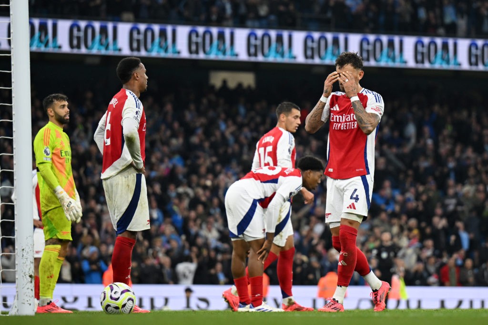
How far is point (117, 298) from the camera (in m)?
12.422
